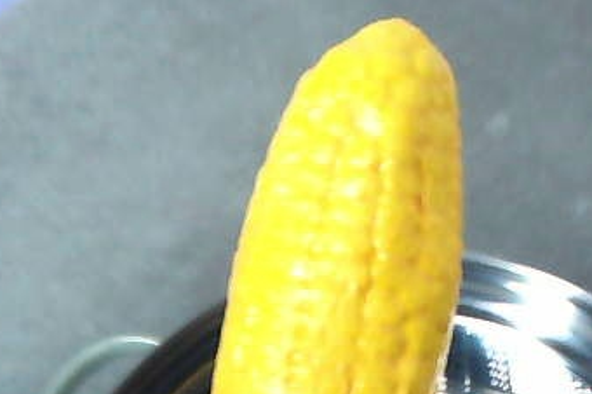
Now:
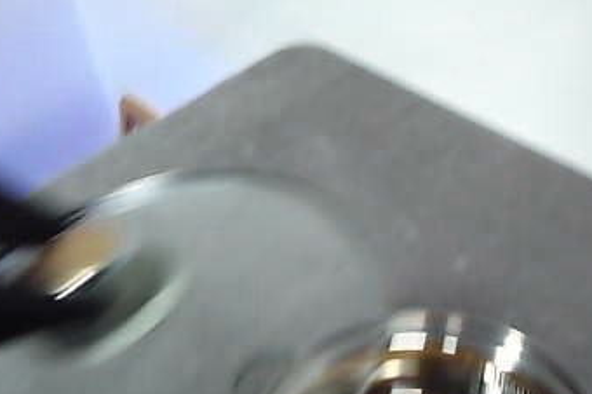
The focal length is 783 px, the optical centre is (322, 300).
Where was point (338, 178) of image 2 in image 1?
[313, 9]
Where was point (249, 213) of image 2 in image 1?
[184, 82]
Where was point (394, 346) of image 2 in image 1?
hidden
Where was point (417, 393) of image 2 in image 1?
hidden
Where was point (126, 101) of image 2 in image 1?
out of view
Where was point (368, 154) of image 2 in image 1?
out of view
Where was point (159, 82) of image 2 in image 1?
out of view
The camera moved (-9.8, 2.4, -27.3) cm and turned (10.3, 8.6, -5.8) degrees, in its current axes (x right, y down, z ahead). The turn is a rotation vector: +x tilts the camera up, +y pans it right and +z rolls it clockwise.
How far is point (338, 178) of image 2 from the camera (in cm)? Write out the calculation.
Same point in image 1: (313, 9)
Lens distortion: small
Without the rotation = (313, 9) rotated by (-10.3, -8.6, 5.8) degrees = (219, 153)
Parallax in x = 219 - 338 = -119 px
Pixels from centre = 219 - 322 = -103 px
Depth = (focal length * move right - pixels from centre * move ahead) / parallax = (783 * (-9.8) - (-103) * (-27.3)) / (-119) = (-7673.4 - 2811.9) / (-119) = -10485.3 / (-119) = 88.1 cm
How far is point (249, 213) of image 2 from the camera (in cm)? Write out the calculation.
Same point in image 1: (184, 82)
Lens distortion: small
Without the rotation = (184, 82) rotated by (-10.3, -8.6, 5.8) degrees = (82, 204)
Parallax in x = 82 - 249 = -167 px
Pixels from centre = 82 - 322 = -240 px
Depth = (focal length * move right - pixels from centre * move ahead) / parallax = (783 * (-9.8) - (-240) * (-27.3)) / (-167) = (-7673.4 - 6552) / (-167) = -14225.4 / (-167) = 85.2 cm
